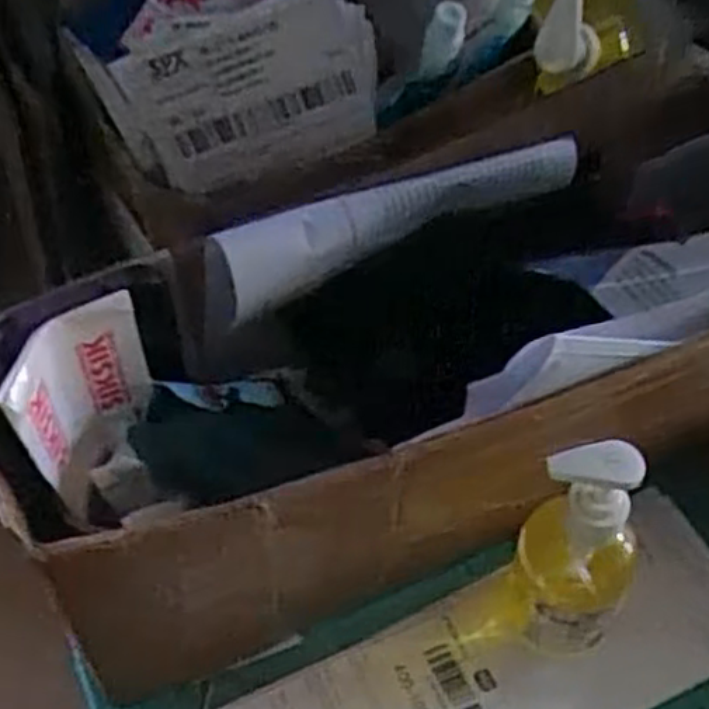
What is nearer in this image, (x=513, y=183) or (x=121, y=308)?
(x=121, y=308)

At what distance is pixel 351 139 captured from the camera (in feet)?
1.65

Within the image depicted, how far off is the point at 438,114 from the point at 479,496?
0.667 ft

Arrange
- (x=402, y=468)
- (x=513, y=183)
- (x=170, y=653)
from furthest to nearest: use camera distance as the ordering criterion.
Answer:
1. (x=513, y=183)
2. (x=170, y=653)
3. (x=402, y=468)

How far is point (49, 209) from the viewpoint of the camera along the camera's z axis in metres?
0.66

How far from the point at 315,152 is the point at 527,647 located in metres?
0.29

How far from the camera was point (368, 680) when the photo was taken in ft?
1.65

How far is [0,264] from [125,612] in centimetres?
47.3

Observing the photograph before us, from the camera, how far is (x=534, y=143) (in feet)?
1.75

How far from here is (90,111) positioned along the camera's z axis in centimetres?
52.7

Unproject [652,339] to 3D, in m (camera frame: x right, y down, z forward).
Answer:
(0.148, -0.008, 0.468)

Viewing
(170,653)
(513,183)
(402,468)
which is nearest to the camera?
(402,468)

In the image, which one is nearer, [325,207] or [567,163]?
[325,207]

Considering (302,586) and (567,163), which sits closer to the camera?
(302,586)

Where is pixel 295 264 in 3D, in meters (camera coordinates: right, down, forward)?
(-0.029, -0.045, 0.495)

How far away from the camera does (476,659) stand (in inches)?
20.26

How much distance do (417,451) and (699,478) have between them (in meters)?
0.25

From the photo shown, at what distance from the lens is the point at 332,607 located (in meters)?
0.51

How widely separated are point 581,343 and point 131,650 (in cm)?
26.2

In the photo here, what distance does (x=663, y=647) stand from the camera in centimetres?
50.8

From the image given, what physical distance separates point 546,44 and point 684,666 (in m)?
0.35

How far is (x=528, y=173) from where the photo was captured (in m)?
0.54

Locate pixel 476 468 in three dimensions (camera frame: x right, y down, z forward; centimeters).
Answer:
(6.0, 5.5, 46.1)
